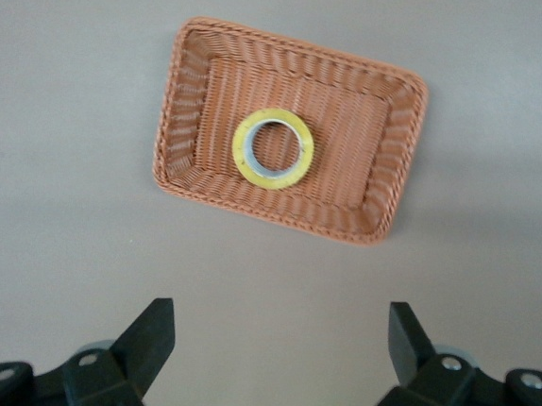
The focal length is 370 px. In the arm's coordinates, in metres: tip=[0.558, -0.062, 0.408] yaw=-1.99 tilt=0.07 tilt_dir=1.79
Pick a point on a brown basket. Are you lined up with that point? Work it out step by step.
Brown basket: at (362, 106)
Where the gripper would land: (313, 189)
Gap right in the image ≈ 0.074 m
Gap up in the image ≈ 0.125 m
Image right, in the arm's axes = (cos(yaw), sin(yaw)) = (cos(-1.99), sin(-1.99)) = (-0.407, -0.913)
Image up, in the arm's axes = (-sin(yaw), cos(yaw)) = (0.913, -0.407)
Move = gap right * image right + gap up * image up = 0.074 * (-0.407, -0.913) + 0.125 * (0.913, -0.407) = (0.084, -0.118) m
Target = tip + move = (0.558, -0.062) + (0.084, -0.118) = (0.642, -0.180) m
Distance to move = sqrt(0.084^2 + (-0.118)^2) = 0.145 m
Lined up (within 0.02 m)? 0.145 >= 0.02, so no
